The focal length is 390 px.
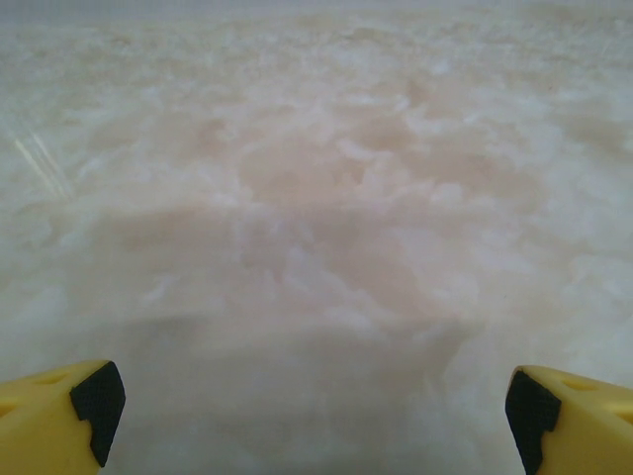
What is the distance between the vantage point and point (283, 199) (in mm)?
209

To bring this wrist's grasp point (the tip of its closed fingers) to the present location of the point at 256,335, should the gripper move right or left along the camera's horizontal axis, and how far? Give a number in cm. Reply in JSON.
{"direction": "left", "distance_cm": 2.3}

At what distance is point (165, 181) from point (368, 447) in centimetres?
17.0

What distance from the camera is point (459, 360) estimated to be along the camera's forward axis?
0.15 m

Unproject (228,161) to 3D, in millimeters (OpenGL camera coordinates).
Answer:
(-48, 47, -230)

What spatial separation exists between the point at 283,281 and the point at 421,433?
3.22 inches

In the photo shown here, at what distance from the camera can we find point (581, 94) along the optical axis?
0.887 ft

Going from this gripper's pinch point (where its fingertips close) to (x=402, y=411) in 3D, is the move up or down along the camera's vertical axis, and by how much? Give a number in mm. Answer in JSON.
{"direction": "down", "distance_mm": 27}

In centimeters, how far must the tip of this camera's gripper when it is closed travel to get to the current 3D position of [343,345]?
6.4

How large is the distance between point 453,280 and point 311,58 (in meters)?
0.22

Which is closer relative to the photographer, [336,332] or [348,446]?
[348,446]

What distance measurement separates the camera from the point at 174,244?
0.625ft

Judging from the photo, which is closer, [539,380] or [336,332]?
[539,380]

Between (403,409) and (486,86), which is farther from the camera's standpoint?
(486,86)

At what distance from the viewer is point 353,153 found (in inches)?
9.15

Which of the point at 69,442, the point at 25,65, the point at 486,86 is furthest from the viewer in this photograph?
the point at 25,65

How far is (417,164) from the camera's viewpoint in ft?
0.74

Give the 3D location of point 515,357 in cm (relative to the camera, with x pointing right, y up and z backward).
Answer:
(8.1, -4.6, -15.1)

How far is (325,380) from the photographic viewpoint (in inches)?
5.79

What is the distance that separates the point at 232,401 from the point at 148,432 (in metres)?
0.03

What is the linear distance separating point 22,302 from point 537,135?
29.5 cm

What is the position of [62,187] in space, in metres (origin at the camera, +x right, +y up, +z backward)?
(-0.140, 0.030, -0.219)

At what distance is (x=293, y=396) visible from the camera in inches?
5.65

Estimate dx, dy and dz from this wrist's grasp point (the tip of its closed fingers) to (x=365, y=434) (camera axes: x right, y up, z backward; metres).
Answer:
(0.019, -0.033, -0.041)

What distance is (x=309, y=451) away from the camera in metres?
0.13

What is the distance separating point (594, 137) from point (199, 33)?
320 mm

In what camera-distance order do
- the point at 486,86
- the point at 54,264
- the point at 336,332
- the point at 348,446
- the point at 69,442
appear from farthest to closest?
the point at 486,86, the point at 54,264, the point at 336,332, the point at 348,446, the point at 69,442
